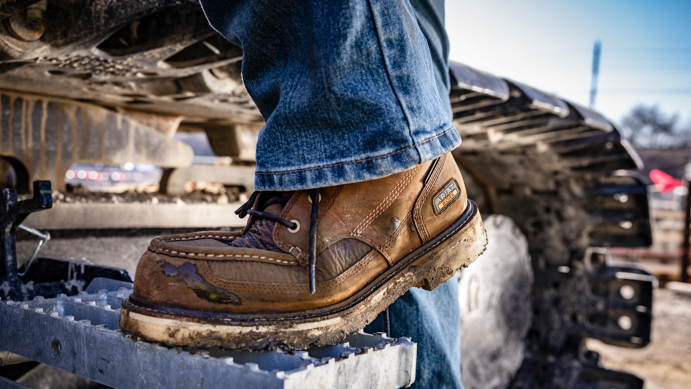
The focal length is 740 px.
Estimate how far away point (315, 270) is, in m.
0.606
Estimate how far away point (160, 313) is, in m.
0.560
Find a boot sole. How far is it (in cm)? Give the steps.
Pixel: (322, 318)
Edge pixels: (123, 329), (482, 249)
Span in pixels = sqrt((482 - 123)^2 + (329 - 249)^2) = 368 px
Actual span ≈ 29.8 cm
Distance = focal length * actual span / span in pixels = 740 * 29.8 / 368 = 59.9 cm
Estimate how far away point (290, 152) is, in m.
0.592
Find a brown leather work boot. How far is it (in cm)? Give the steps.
Pixel: (308, 264)
Edge pixels: (120, 319), (477, 211)
Span in pixels = sqrt((477 - 120)^2 + (319 - 211)^2) = 373 px
Actual span ≈ 30.9 cm
Distance = focal length * actual span / span in pixels = 740 * 30.9 / 373 = 61.3 cm
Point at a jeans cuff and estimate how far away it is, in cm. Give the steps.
Pixel: (359, 167)
Edge pixels: (255, 189), (460, 143)
Span in pixels = sqrt((460 - 255)^2 + (189 - 143)^2) = 210 px
Actual span ≈ 16.9 cm
Distance = focal length * actual span / span in pixels = 740 * 16.9 / 210 = 59.6 cm
